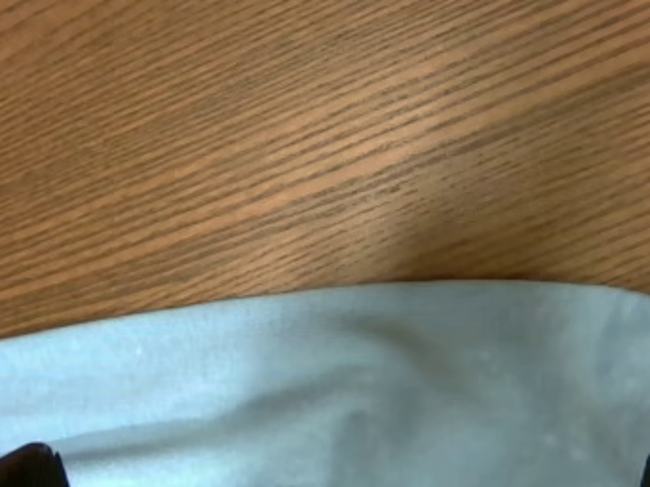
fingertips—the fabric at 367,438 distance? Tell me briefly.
Distance is 13.5 centimeters.

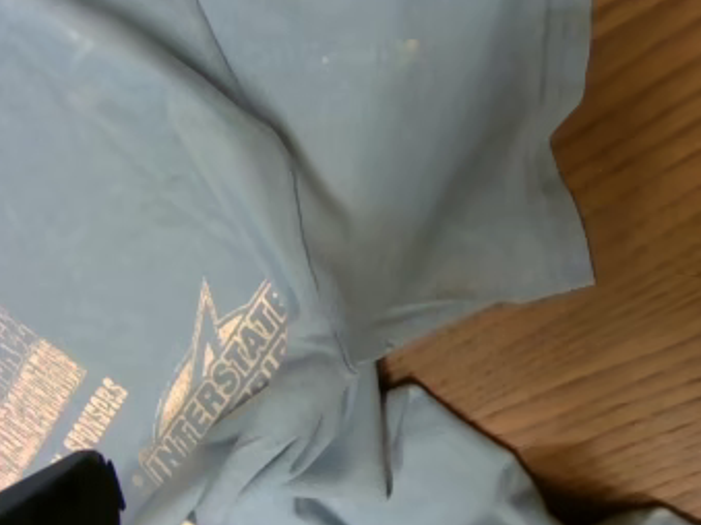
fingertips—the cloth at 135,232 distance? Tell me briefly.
Distance is 21.5 centimeters.

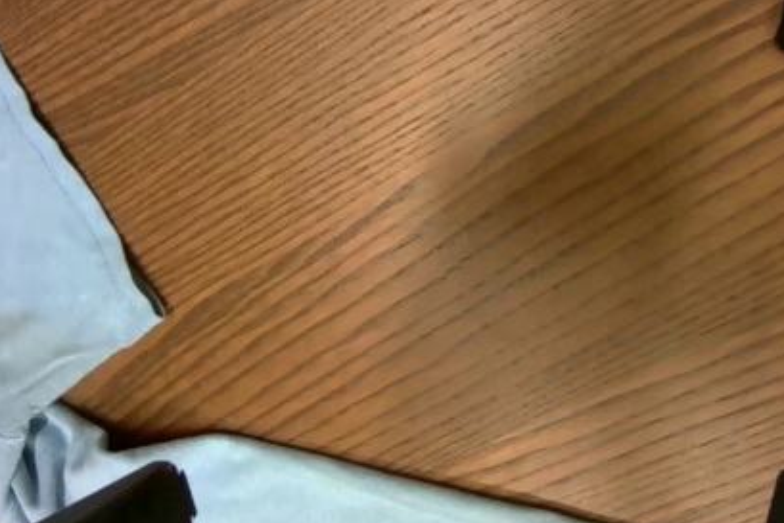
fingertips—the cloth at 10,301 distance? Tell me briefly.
Distance is 28.7 centimeters.

